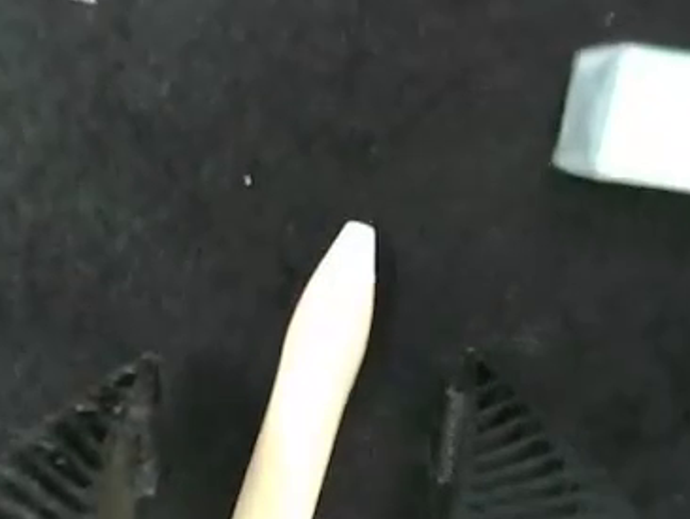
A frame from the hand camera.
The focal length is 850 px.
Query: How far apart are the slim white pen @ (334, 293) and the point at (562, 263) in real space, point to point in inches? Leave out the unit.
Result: 1.4
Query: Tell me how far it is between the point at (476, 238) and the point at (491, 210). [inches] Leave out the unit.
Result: 0.2
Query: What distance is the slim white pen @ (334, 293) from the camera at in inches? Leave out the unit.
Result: 5.0
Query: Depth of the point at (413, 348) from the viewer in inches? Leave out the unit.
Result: 5.4
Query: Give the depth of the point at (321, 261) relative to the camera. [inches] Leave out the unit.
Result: 5.2
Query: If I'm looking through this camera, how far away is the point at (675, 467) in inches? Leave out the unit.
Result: 5.6
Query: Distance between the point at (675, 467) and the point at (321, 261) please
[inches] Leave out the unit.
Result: 2.6
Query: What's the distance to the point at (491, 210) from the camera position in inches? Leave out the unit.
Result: 5.2
